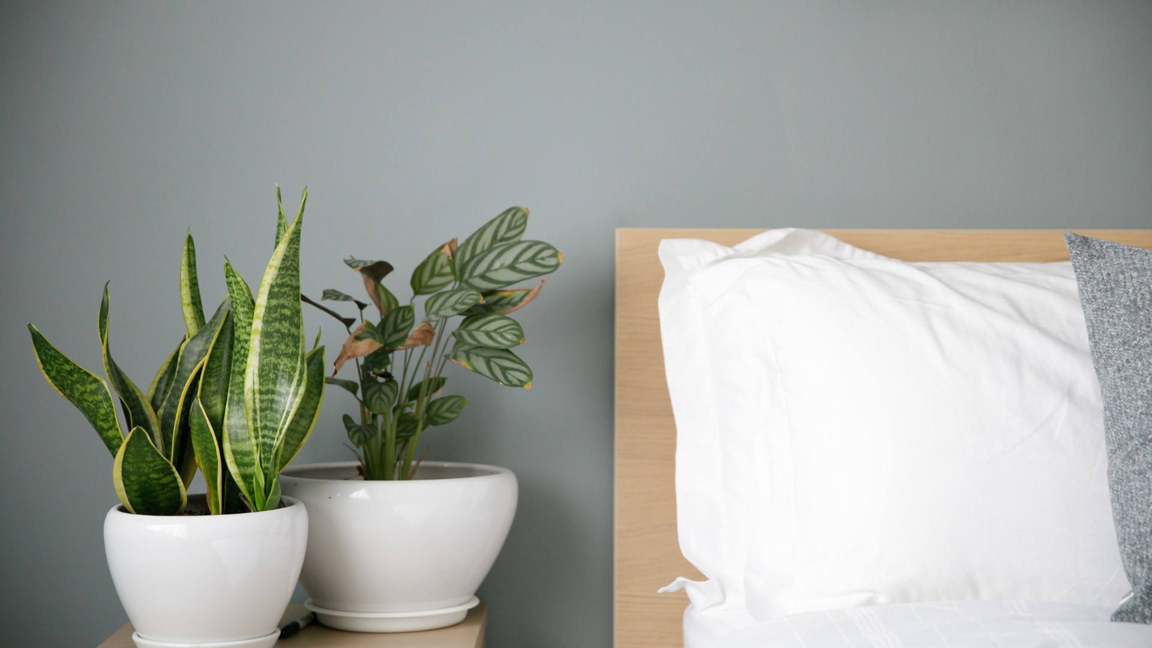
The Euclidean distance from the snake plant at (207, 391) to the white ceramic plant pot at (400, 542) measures 27 cm.
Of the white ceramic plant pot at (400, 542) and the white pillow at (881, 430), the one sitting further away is the white ceramic plant pot.
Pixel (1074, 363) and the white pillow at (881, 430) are 21 cm apart.
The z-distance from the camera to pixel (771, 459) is 99 cm.
